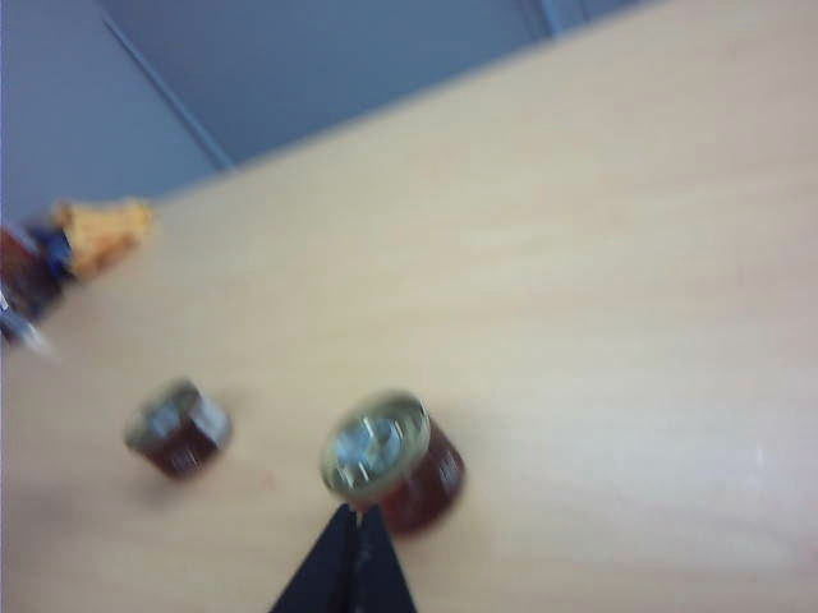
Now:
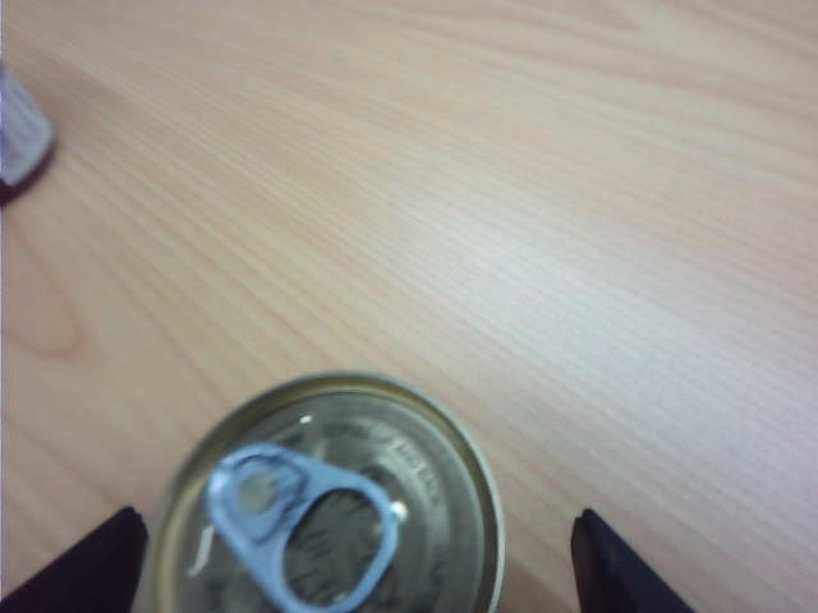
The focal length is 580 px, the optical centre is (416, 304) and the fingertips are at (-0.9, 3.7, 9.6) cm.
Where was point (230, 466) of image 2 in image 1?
[340, 437]
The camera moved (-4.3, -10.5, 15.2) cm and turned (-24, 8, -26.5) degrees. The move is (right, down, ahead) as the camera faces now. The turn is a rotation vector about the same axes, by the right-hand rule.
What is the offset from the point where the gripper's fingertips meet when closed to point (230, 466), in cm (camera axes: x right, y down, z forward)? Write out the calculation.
Same point in image 1: (340, 437)
Lens distortion: small
With the camera's turn undone = (340, 437) rotated by (24, -8, 26.5) degrees = (260, 129)
Disparity in y = 129 - 466 = -337 px
Pixels from centre = 129 - 304 = -175 px
Depth = (focal length · move down - pixels from centre · move ahead) / disparity = (580 · (-10.5) - (-175) · 15.2) / (-337) = (-6090 - (-2660)) / (-337) = -3430 / (-337) = 10.2 cm
Right of the camera = (x - centre x) · depth / focal length = (230 - 416) · 10.2 / 580 = -3.3 cm
Down from the camera = (y - centre y) · depth / focal length = (466 - 304) · 10.2 / 580 = 2.8 cm
Offset = (right, down, depth) - fingertips = (-3.3, 2.8, 10.2) - (-0.9, 3.7, 9.6) = (-2.4, -0.9, 0.6) cm
Is that point where the fingertips would close? maybe
